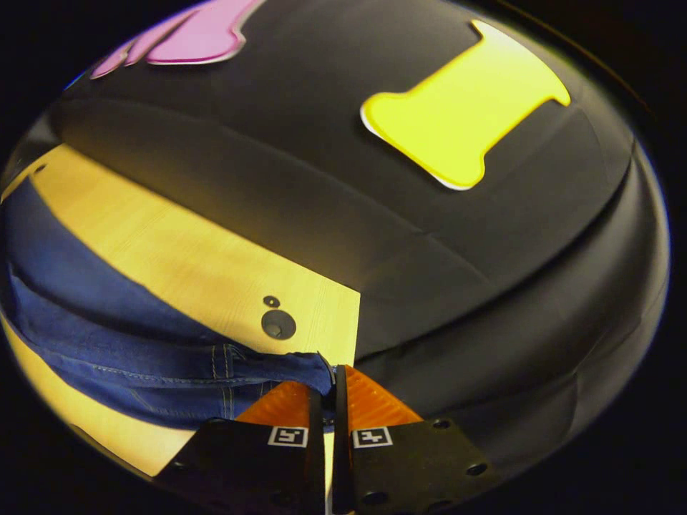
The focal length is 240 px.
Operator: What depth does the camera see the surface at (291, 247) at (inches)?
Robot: 14.8 inches
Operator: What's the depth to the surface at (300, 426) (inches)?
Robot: 2.5 inches
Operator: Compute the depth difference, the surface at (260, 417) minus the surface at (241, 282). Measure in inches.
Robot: -10.5 inches
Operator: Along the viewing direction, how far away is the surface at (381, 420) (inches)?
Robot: 2.7 inches
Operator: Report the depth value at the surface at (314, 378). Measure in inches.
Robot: 4.2 inches
